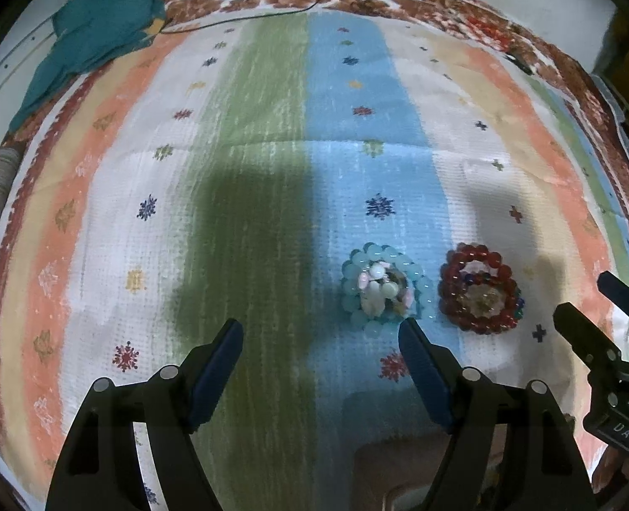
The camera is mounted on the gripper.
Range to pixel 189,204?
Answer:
approximately 0.178 m
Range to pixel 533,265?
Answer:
approximately 0.175 m
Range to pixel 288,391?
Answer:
approximately 0.139 m
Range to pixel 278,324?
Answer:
approximately 0.154 m
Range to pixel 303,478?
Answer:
approximately 0.116 m
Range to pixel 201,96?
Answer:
approximately 0.225 m
